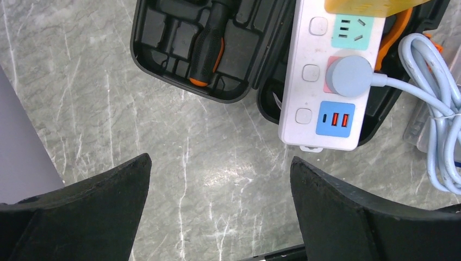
To be in line with the light blue socket block at (330, 107), the fingertips should slide 10.4 centimeters right.
Measured along the approach axis, the fingertips are short of the light blue socket block at (330, 107) by 8.3 centimeters.
